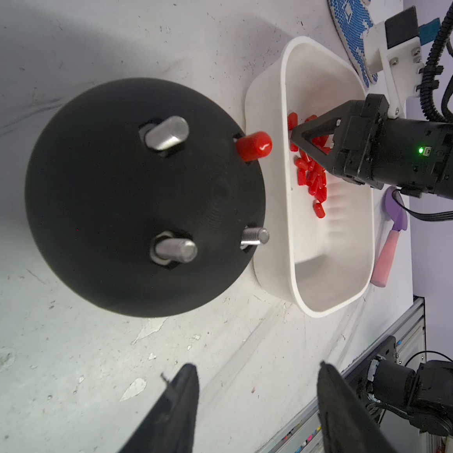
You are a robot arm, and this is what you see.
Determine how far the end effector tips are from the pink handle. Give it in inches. 16.8 in
